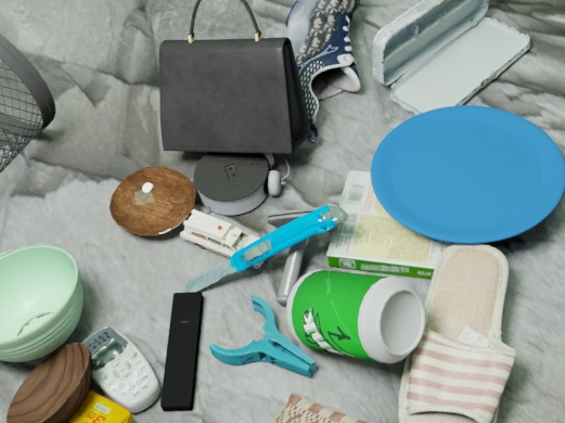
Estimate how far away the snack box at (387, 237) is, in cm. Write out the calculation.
Opposite edges: (333, 231), (439, 258)
Real size across the view ~ 12.9 cm
Size in the image = sqrt((439 - 333)**2 + (258 - 231)**2) = 109 px
Focal length ~ 1000 px
Distance = focal length * real size / size in the image = 1000 * 12.9 / 109 = 118.3 cm
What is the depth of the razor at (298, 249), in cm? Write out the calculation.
Opposite edges: (339, 205), (276, 295)
Real size across the view ~ 12.8 cm
Size in the image = sqrt((339 - 276)**2 + (295 - 205)**2) = 110 px
Distance = focal length * real size / size in the image = 1000 * 12.8 / 110 = 116.4 cm
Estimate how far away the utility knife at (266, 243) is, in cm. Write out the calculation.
Opposite edges: (186, 287), (343, 210)
Real size across the view ~ 20.2 cm
Size in the image = sqrt((343 - 186)**2 + (287 - 210)**2) = 175 px
Distance = focal length * real size / size in the image = 1000 * 20.2 / 175 = 115.4 cm
